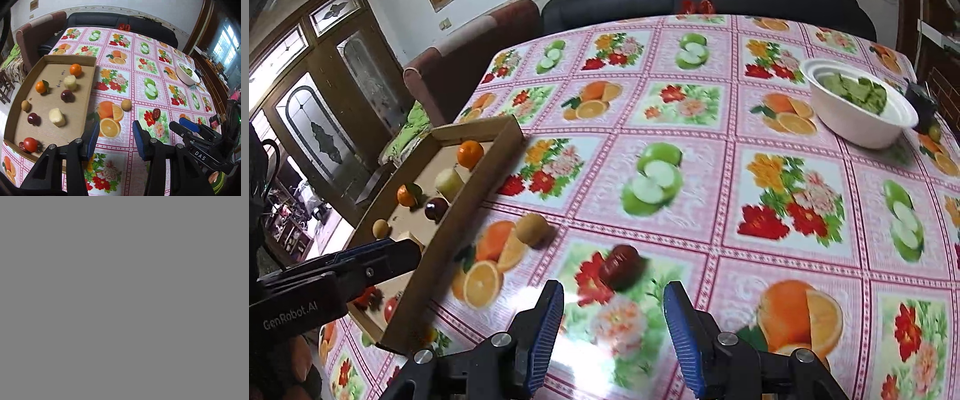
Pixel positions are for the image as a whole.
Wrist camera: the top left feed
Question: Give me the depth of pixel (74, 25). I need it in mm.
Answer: about 992 mm

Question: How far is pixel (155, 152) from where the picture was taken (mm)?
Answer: about 61 mm

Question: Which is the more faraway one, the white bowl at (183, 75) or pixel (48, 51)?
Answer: pixel (48, 51)

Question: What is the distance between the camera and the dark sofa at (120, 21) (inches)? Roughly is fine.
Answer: about 38 in

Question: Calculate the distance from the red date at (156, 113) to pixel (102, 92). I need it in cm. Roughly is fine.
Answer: about 15 cm

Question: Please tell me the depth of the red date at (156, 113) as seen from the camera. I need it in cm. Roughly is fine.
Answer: about 21 cm

